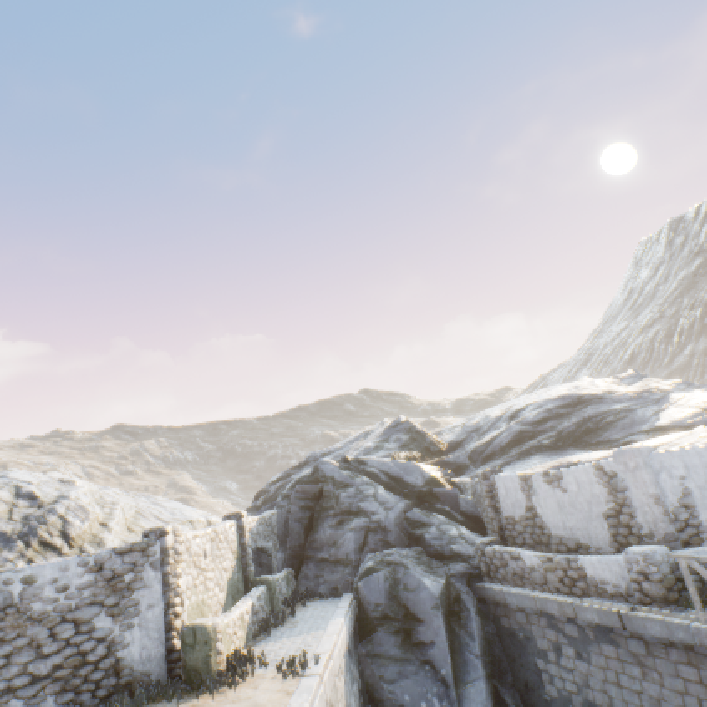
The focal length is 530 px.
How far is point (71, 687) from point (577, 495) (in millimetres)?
12820

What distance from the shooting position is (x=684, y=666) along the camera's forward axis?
1205 centimetres

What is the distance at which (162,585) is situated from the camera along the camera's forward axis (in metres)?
12.4

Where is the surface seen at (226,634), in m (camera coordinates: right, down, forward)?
(-3.12, 6.60, 13.35)

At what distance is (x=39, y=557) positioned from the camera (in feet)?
55.2

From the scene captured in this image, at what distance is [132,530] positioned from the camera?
22.6 m

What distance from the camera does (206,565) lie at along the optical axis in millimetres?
15139

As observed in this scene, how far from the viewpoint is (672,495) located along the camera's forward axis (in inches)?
543

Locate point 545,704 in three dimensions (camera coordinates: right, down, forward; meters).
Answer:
(4.77, 8.90, 15.65)

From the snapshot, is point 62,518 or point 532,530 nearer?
point 532,530

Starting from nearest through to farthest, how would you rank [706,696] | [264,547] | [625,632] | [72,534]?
[706,696] → [625,632] → [72,534] → [264,547]

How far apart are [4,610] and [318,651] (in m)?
6.69

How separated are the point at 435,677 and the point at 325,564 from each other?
5.51 m

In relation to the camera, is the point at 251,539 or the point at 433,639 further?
the point at 251,539

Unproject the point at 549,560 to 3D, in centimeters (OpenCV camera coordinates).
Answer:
(502, 539, 1564)

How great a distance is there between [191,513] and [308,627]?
42.9 ft

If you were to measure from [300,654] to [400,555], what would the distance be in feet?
22.4

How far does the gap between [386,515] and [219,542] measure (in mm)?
6278

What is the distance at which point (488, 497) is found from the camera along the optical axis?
19.2 meters

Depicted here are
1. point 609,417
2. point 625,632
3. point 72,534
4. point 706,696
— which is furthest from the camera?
point 609,417

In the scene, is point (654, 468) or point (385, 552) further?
point (385, 552)

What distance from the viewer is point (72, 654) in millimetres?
11249

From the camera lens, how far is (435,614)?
1743 cm
